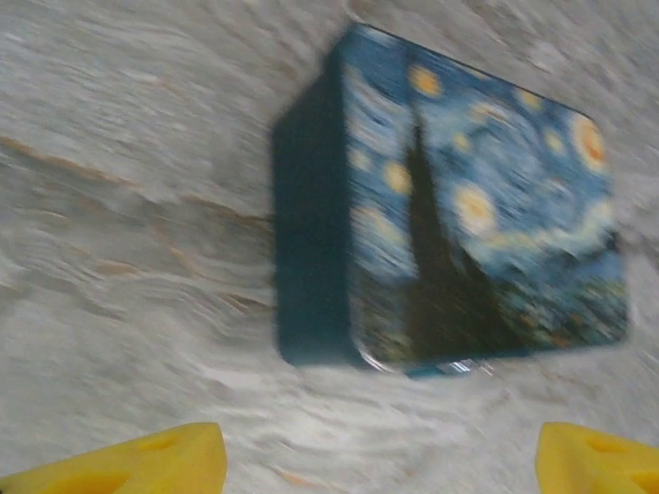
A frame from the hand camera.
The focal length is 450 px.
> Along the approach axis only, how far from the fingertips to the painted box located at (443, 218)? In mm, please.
96 mm
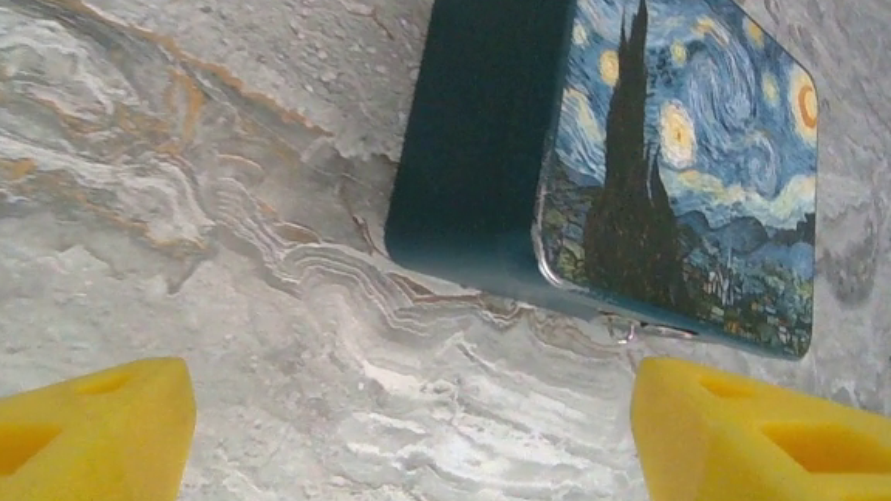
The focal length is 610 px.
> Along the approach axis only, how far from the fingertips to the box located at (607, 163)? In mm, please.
90 mm
